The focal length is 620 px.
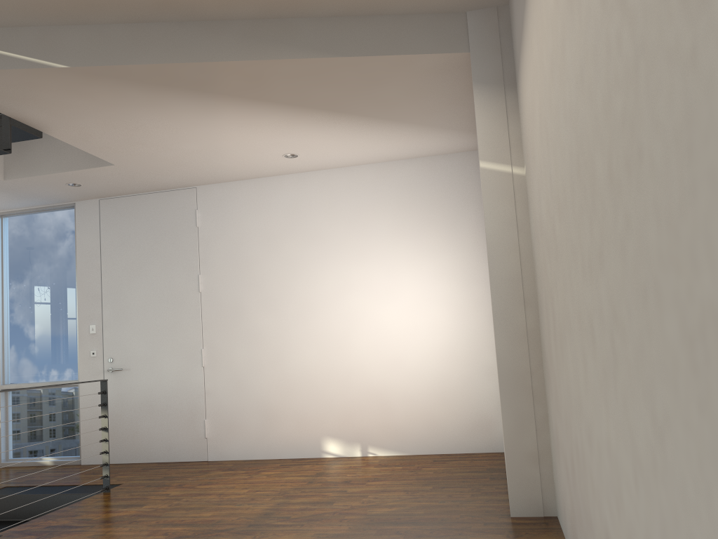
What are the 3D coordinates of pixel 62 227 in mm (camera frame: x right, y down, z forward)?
(-2574, -503, 5388)

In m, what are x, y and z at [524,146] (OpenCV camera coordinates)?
(0.75, -0.63, 2.80)

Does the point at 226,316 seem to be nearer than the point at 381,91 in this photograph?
No

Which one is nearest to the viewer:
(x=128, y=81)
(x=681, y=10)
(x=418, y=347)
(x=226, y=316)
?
(x=681, y=10)

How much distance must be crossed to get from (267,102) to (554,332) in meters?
2.12

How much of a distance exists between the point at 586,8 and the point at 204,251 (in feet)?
13.9

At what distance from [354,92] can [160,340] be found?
8.88 ft

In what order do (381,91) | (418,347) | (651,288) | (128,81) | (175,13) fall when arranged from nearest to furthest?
1. (651,288)
2. (175,13)
3. (128,81)
4. (381,91)
5. (418,347)

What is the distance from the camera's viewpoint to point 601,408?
1321mm

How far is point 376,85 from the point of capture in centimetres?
334

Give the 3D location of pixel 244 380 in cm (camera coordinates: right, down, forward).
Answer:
(-89, 73, 485)

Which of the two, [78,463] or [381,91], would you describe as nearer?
[381,91]

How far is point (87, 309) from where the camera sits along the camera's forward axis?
5192 millimetres

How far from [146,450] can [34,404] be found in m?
1.18

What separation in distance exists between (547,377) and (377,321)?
83.2 inches

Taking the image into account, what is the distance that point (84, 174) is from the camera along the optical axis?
4.56m

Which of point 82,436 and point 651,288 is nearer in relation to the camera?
point 651,288

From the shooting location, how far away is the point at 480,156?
2.97m

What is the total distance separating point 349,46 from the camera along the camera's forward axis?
300 cm

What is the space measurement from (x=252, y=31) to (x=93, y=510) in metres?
2.70

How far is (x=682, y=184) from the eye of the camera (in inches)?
26.4

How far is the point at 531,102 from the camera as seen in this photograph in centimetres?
231

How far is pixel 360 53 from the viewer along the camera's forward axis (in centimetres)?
300
